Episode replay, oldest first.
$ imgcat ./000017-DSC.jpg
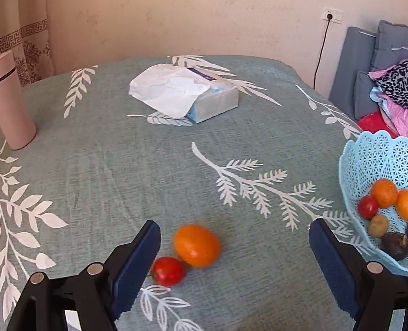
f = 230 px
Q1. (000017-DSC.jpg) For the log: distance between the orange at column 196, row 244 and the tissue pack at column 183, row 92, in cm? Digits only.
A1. 21.8

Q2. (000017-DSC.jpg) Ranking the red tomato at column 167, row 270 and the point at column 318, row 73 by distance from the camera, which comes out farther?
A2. point at column 318, row 73

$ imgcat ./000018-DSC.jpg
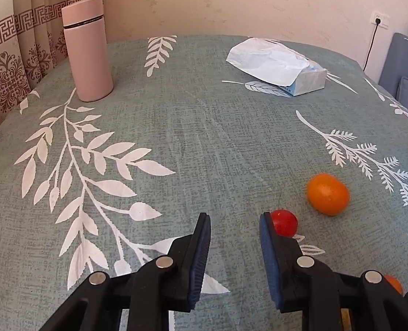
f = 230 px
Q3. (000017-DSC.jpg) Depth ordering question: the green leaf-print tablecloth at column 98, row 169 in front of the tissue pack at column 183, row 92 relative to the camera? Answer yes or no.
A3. Yes.

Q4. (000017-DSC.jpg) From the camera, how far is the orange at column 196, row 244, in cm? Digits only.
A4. 18.2

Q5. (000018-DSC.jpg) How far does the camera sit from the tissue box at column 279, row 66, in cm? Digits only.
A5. 30.6

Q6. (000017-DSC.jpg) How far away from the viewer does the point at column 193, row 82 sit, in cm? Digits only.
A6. 31.5

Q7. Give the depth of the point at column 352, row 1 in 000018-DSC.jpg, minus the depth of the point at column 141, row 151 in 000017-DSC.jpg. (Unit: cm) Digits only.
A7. 50.6

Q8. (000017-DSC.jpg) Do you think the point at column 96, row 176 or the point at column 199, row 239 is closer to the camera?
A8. point at column 199, row 239

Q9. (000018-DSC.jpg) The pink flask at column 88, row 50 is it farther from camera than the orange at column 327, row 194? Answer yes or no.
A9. Yes.

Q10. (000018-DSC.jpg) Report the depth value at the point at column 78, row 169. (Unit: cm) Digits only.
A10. 22.1

